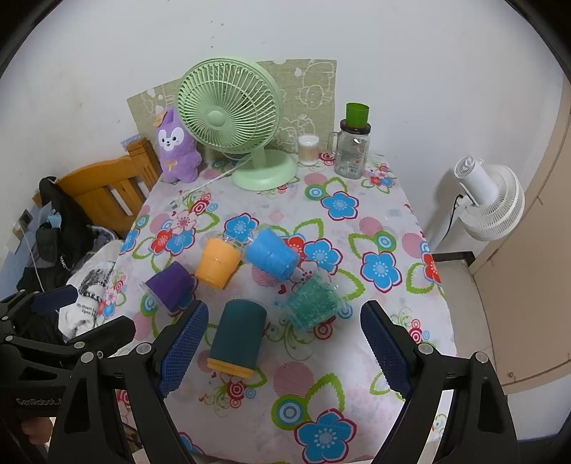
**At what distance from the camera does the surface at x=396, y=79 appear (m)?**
The camera sees the surface at x=396, y=79 at a depth of 0.408 m.

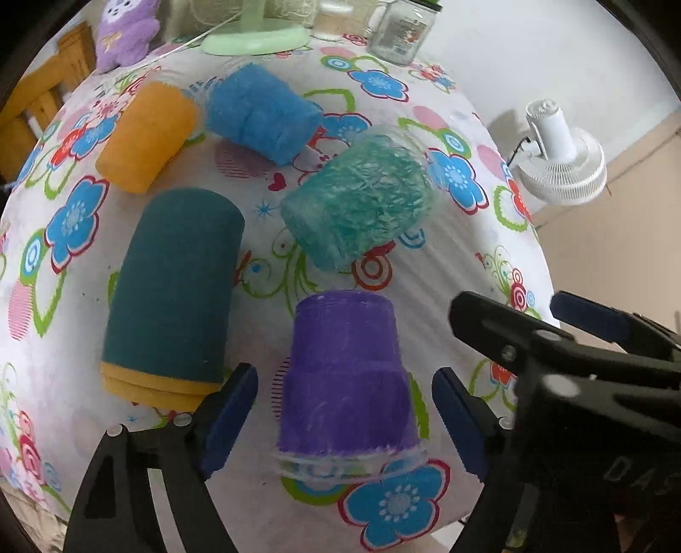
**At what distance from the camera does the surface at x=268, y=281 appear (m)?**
The camera sees the surface at x=268, y=281 at a depth of 0.160 m.

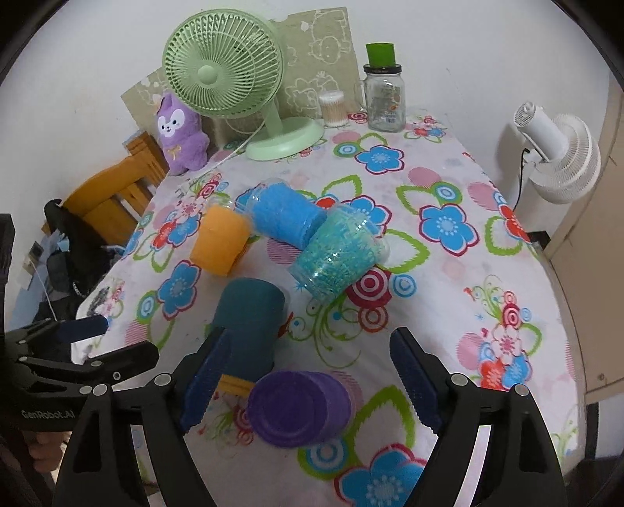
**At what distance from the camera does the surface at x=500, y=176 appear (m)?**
The camera sees the surface at x=500, y=176 at a depth of 0.605 m.

